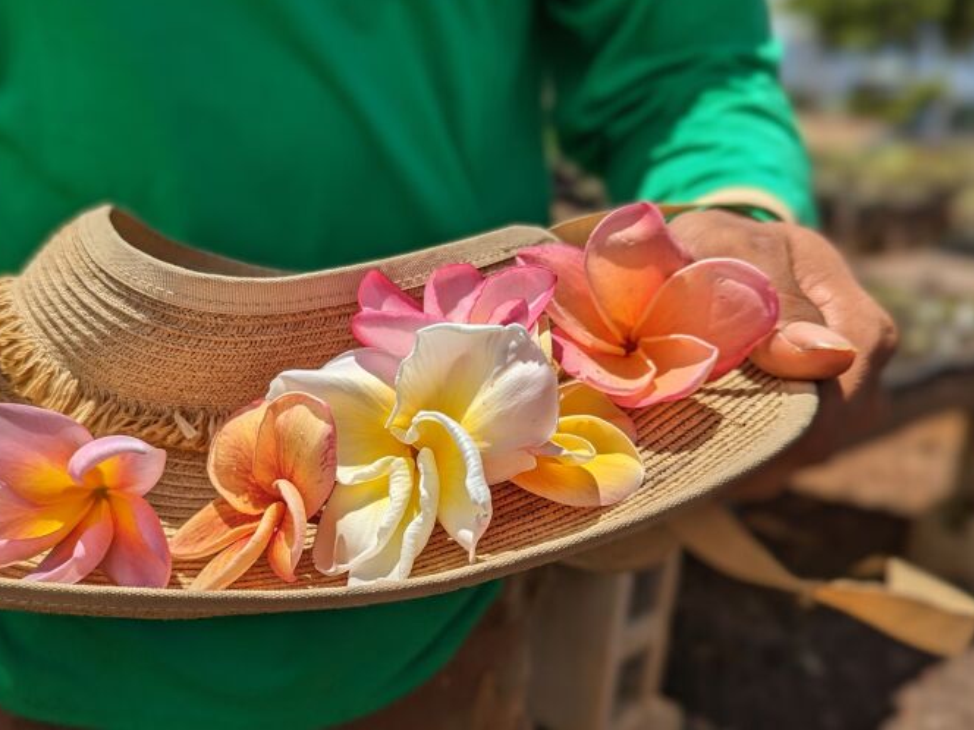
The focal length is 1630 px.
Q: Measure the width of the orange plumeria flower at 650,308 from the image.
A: 76 millimetres
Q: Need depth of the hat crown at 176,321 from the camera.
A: 467 millimetres
